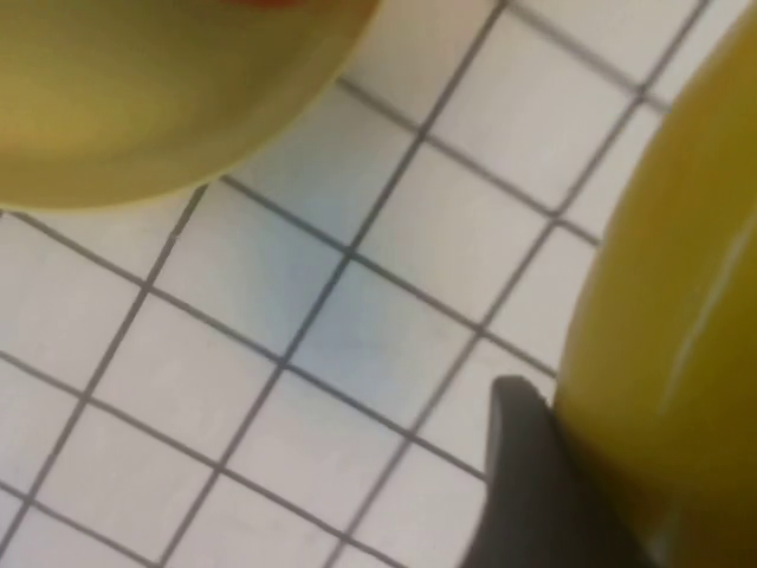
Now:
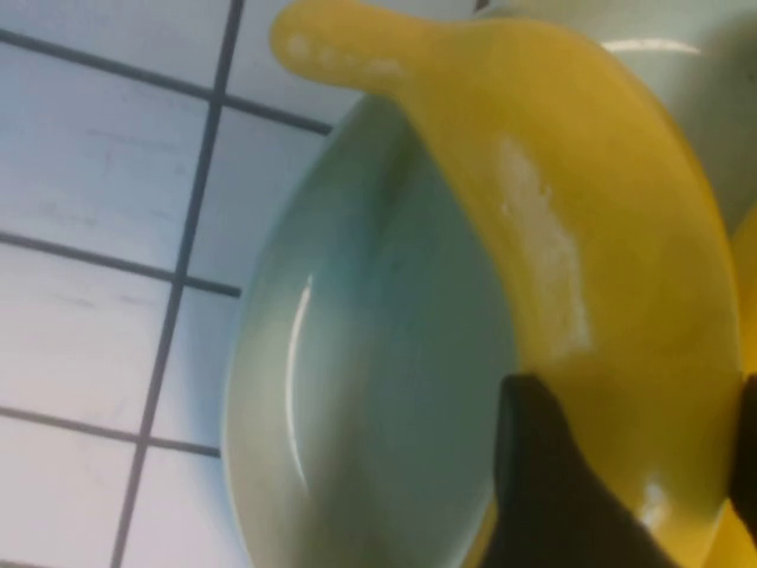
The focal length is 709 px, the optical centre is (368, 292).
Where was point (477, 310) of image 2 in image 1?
out of view
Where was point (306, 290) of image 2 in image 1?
out of view
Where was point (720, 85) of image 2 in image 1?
out of view
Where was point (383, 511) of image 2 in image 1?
out of view
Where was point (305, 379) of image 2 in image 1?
out of view
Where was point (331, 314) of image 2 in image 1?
out of view
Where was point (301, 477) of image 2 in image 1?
out of view
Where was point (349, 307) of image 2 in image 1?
out of view
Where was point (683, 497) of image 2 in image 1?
out of view
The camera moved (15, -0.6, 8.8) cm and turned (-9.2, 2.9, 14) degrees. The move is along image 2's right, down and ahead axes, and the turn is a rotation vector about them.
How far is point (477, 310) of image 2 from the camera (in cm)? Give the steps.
In image 1: out of view, so can't triangulate
Depth by eye ≈ 16.1 cm
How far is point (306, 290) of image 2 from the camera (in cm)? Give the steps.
In image 1: out of view, so can't triangulate
Depth by eye ≈ 15.4 cm
